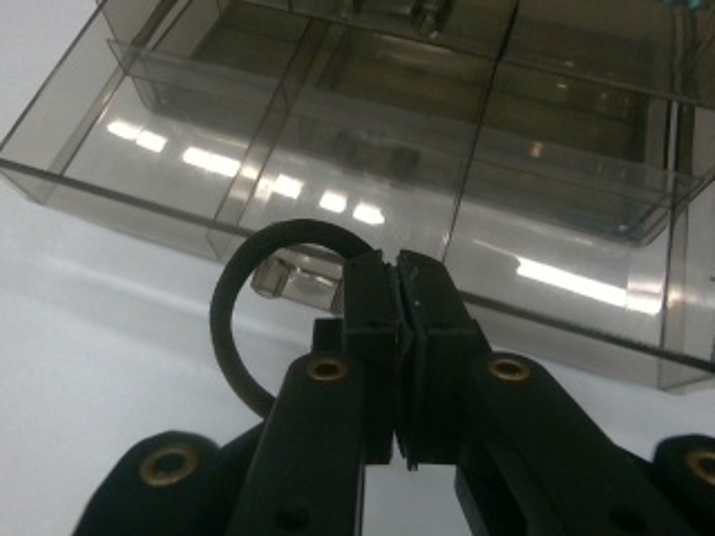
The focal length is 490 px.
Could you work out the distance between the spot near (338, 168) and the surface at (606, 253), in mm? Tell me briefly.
I'd say 120 mm.
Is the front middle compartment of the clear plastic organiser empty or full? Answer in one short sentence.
It looks empty.
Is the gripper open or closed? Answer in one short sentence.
The gripper is closed, or very nearly so, with its jaws together.
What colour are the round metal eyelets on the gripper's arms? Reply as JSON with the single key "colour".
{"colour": "gold"}
